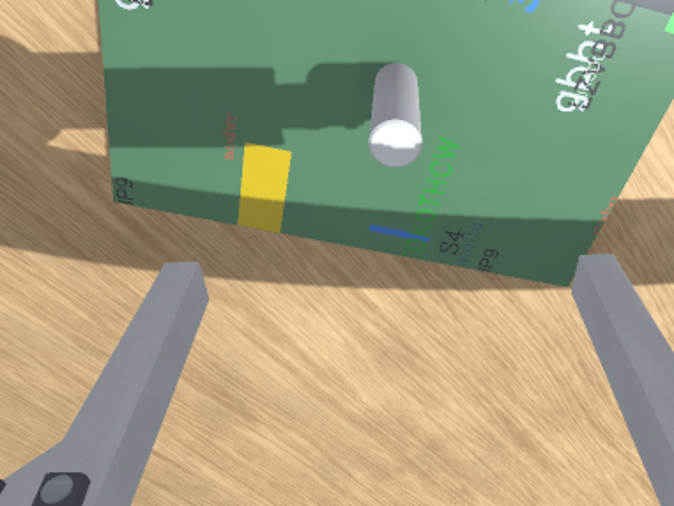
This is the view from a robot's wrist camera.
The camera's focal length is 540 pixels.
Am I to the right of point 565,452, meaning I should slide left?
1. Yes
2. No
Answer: 2. No
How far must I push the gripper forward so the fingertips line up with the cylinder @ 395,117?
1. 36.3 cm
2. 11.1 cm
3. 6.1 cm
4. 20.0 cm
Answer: 3. 6.1 cm
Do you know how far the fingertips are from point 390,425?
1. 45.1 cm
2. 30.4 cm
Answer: 2. 30.4 cm
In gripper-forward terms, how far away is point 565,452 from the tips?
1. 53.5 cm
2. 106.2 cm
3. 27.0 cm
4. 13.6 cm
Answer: 4. 13.6 cm
